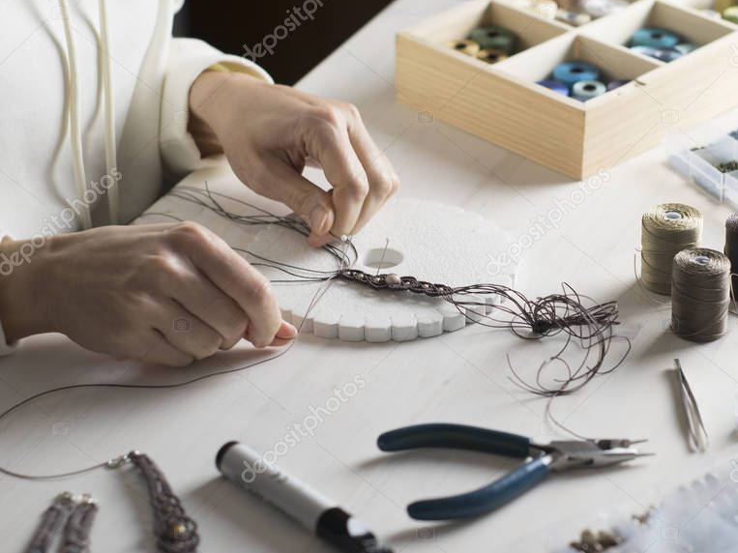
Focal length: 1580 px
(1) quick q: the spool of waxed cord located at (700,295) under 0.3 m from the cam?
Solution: no
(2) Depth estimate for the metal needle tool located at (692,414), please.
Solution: 0.607 m
